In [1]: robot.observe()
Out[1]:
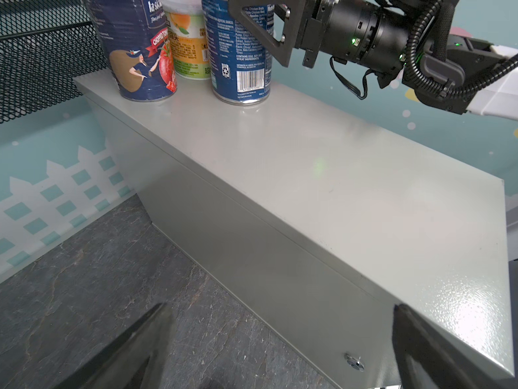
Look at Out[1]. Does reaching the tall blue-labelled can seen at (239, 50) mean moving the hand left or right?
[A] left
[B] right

A

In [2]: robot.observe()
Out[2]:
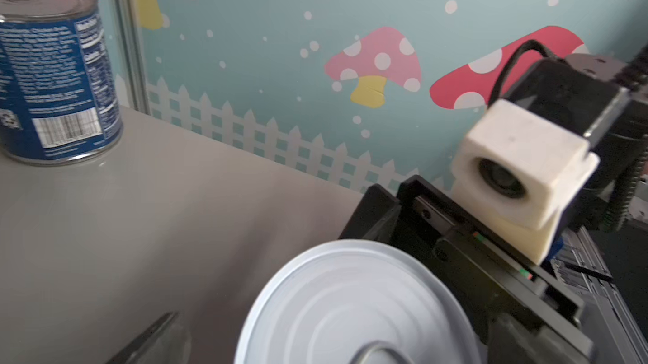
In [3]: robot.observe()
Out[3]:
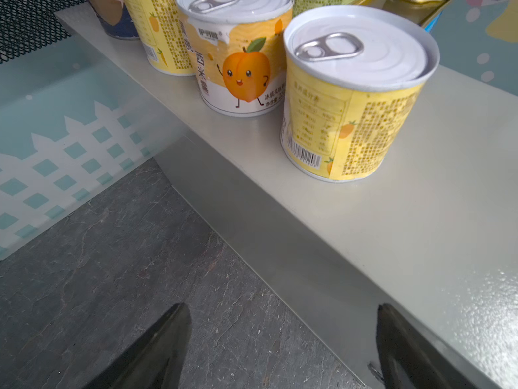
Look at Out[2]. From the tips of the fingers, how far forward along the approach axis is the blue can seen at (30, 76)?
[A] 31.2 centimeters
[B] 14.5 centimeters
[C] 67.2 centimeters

B

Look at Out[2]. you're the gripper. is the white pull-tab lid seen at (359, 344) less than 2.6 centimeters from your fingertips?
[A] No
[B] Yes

B

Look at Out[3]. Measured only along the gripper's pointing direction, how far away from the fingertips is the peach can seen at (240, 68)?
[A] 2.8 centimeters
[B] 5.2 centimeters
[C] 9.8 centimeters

C

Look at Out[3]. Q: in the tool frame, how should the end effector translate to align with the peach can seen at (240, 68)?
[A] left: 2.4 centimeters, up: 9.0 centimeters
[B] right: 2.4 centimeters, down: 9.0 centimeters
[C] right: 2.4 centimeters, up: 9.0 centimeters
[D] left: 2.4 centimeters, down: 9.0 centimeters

A

